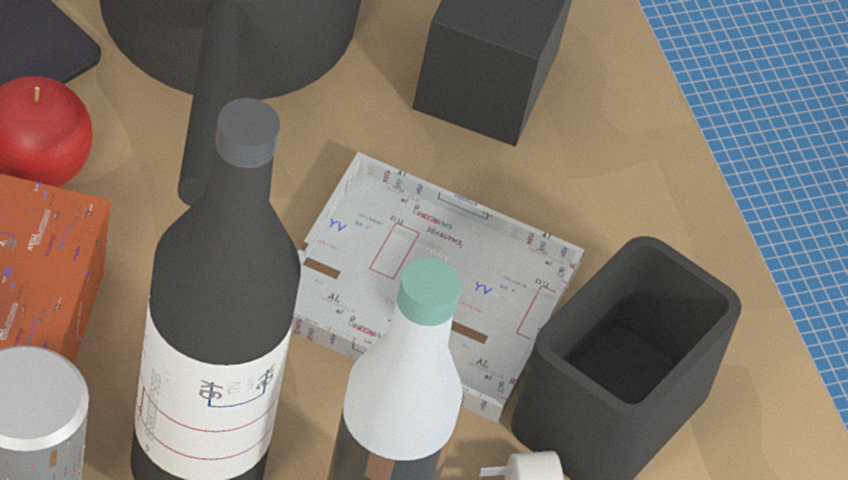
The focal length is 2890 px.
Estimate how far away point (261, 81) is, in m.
1.78
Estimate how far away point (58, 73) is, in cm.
177.8
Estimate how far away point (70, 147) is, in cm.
169.2
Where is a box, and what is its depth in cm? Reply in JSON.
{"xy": [489, 63], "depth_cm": 175.7}
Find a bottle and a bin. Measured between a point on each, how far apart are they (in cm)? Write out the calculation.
Bottle: pixel (404, 386), depth ≈ 147.6 cm
Bin: pixel (627, 359), depth ≈ 171.3 cm
Offset across the image ≈ 13.1 cm
Depth offset = 171.3 − 147.6 = 23.7 cm
Total distance = √(offset across the image² + depth offset²) = √(13.1² + 23.7²) = 27.1 cm
